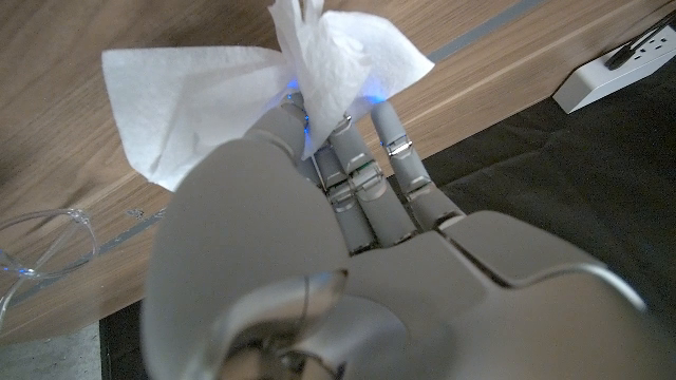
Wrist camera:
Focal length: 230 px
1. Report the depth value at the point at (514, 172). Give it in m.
0.432
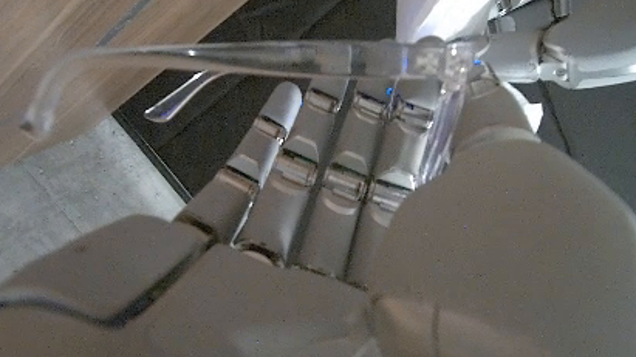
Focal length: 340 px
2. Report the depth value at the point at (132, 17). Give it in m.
0.404
